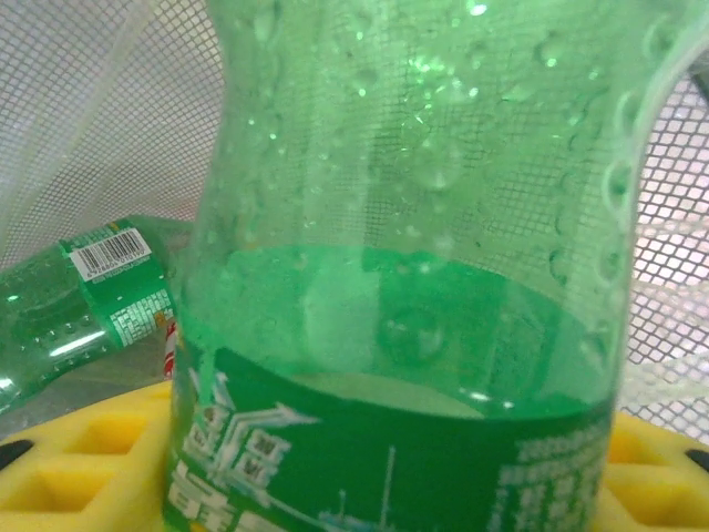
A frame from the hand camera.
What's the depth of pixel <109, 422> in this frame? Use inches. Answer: 2.8 inches
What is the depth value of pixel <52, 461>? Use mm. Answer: 60 millimeters
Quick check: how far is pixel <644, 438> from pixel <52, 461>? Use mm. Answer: 88 millimeters
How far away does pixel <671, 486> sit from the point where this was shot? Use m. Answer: 0.057 meters
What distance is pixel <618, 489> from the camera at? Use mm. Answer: 56 millimeters
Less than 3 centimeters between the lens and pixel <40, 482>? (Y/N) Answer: N
